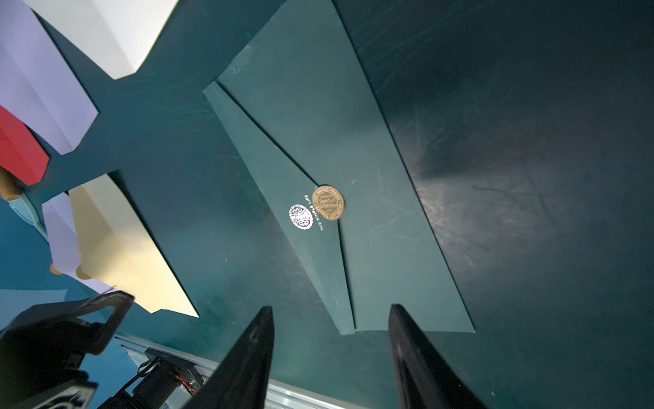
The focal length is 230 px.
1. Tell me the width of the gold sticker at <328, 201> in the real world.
1.0 inches
